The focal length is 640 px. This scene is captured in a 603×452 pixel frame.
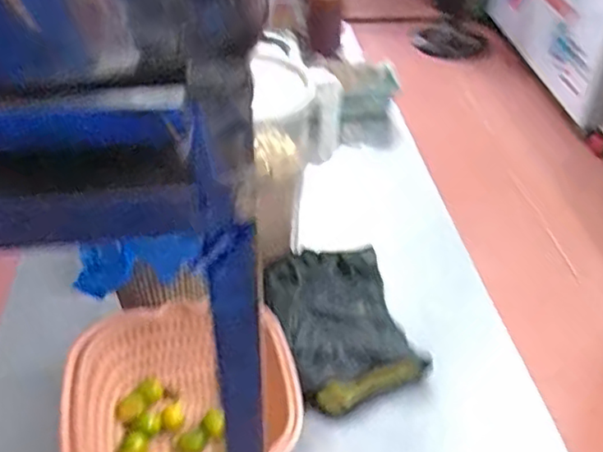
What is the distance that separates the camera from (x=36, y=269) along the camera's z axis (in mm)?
746

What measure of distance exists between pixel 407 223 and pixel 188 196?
0.511 meters

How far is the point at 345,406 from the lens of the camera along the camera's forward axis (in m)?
0.686

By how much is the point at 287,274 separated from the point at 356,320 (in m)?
0.106

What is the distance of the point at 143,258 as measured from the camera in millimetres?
648

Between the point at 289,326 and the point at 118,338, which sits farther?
the point at 289,326

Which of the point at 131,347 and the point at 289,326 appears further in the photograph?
the point at 289,326

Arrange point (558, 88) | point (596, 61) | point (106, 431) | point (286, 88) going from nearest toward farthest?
point (106, 431), point (286, 88), point (596, 61), point (558, 88)

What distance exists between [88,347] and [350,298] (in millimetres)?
313

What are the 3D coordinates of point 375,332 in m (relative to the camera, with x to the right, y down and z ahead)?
(0.086, 0.125, 0.755)

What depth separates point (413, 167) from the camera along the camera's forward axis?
105.3cm

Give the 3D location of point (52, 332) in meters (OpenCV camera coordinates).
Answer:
(-0.303, 0.130, 0.785)

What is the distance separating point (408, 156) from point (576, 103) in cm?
165.1

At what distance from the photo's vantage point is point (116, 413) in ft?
2.130

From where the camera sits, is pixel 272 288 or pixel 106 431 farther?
pixel 272 288

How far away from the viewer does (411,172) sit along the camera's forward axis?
3.463 feet

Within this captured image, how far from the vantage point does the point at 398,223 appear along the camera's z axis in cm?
104.7

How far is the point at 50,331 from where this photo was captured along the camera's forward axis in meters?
0.783

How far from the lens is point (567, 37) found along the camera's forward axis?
2633 millimetres

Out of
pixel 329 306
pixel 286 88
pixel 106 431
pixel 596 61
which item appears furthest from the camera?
pixel 596 61

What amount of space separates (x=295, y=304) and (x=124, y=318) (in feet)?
0.689

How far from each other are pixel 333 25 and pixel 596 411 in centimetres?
130.8

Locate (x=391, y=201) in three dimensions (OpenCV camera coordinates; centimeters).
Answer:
(14.8, -4.0, 106.1)
